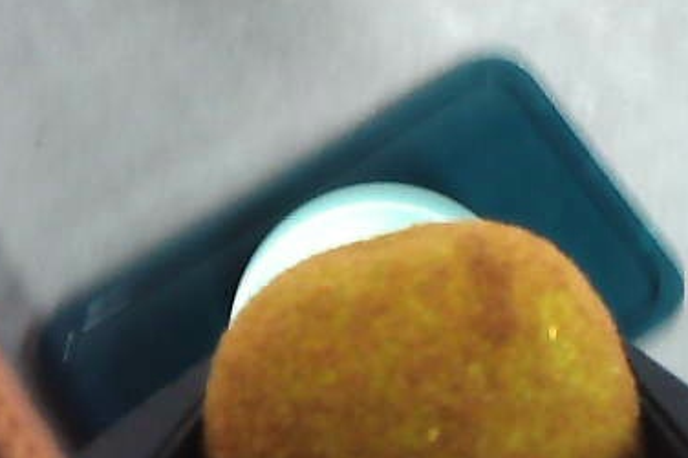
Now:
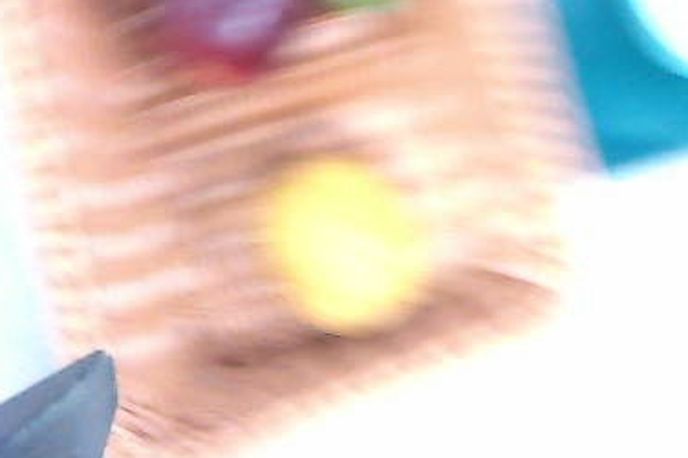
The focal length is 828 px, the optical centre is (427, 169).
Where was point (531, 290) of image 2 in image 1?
out of view
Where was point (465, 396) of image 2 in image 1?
out of view
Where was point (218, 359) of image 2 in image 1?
out of view
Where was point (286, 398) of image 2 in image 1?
out of view
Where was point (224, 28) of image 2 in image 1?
out of view
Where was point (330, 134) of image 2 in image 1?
out of view
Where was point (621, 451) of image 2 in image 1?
out of view
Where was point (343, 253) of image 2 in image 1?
out of view
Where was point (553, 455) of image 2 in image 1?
out of view
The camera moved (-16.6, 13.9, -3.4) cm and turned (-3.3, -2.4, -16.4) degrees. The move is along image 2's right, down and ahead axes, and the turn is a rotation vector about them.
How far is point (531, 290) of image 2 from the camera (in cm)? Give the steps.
In image 1: out of view, so can't triangulate
Depth by eye ≈ 33.1 cm
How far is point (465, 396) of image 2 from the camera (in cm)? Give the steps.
In image 1: out of view, so can't triangulate
Depth by eye ≈ 37.6 cm
